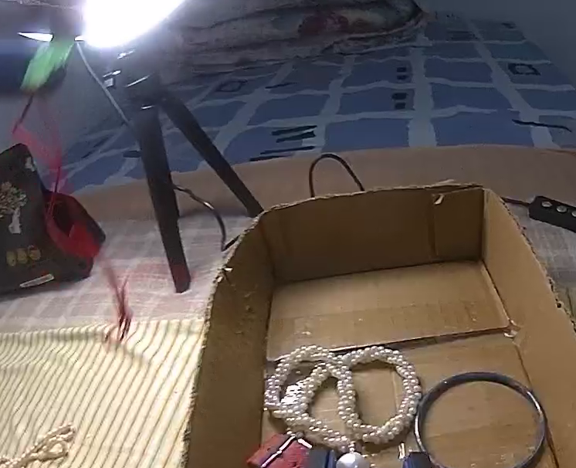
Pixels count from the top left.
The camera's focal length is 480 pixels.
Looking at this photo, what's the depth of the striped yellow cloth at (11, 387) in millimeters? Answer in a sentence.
Seen from the camera, the striped yellow cloth at (11, 387) lies at a depth of 340 mm.
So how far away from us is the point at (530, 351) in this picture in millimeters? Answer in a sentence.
The range from the camera to the point at (530, 351) is 233 mm.
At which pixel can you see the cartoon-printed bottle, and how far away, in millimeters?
This photo doesn't show any cartoon-printed bottle.
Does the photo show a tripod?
Yes.
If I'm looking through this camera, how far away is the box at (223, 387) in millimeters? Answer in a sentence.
The camera is separated from the box at (223, 387) by 234 mm.
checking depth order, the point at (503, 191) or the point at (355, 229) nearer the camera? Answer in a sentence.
In the comparison between the point at (503, 191) and the point at (355, 229), the closer to the camera is the point at (355, 229).
